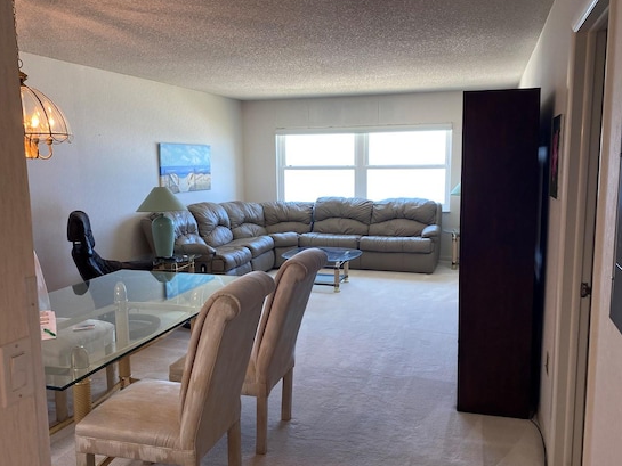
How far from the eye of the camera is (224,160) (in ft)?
25.1

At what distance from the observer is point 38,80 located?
14.7 feet

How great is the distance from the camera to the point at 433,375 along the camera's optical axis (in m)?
3.53

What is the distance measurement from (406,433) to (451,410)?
384 millimetres

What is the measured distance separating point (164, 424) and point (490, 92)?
7.21 feet

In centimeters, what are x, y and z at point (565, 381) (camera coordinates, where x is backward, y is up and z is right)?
(-230, -64, 109)

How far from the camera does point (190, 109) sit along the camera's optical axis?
6727 millimetres

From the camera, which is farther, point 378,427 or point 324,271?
point 324,271

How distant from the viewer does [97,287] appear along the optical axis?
3.33 metres

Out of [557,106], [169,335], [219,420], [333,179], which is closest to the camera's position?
[219,420]

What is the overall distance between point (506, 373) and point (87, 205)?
399 cm

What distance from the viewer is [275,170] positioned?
8114mm

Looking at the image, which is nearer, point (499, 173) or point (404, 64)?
point (499, 173)

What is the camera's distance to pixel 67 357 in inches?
84.5

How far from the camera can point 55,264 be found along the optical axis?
15.5 ft

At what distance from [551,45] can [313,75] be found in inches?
115

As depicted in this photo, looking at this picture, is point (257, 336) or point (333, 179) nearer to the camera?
point (257, 336)

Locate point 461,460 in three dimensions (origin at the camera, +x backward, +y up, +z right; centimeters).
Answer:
(-251, -107, 71)

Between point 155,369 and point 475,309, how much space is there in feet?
7.03

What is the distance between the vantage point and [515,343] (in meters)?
2.89

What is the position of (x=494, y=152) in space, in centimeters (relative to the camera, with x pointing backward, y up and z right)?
(-278, 42, 95)

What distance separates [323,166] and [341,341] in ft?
13.8

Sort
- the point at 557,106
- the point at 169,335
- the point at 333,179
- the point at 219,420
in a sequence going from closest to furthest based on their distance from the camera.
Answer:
the point at 219,420 → the point at 557,106 → the point at 169,335 → the point at 333,179
